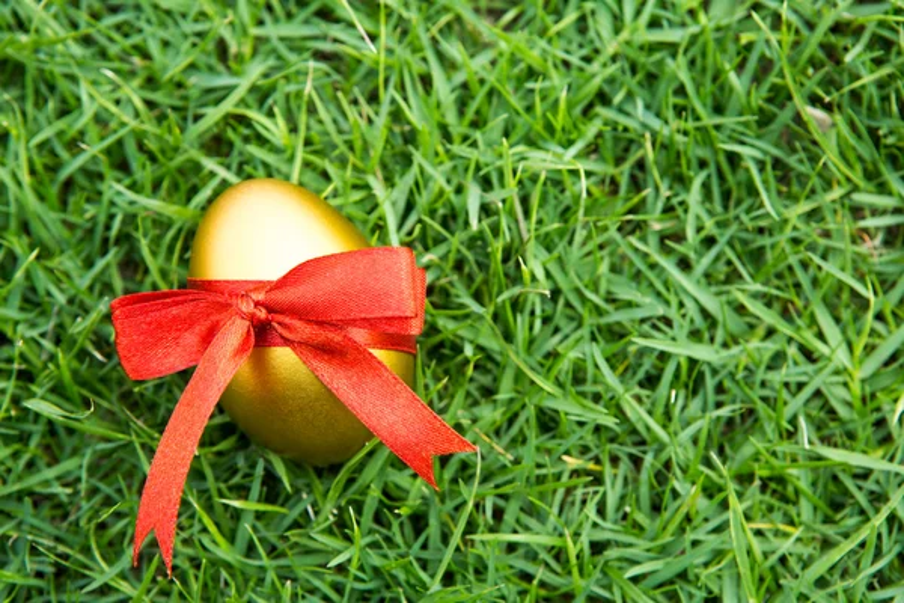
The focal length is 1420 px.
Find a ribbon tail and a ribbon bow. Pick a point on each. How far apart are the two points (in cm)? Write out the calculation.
Ribbon tail: at (187, 437), depth ≈ 28.0 cm
Ribbon bow: at (297, 323), depth ≈ 28.0 cm
Offset in the image plane ≈ 3.1 cm
Depth offset = 28.0 - 28.0 = 0.0 cm
Total distance = √(offset in the image plane² + depth offset²) = √(3.1² + 0.0²) = 3.1 cm
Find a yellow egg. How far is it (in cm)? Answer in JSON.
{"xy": [279, 373], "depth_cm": 28.5}
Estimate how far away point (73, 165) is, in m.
0.33
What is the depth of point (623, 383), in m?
0.32
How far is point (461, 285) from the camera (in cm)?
31.8
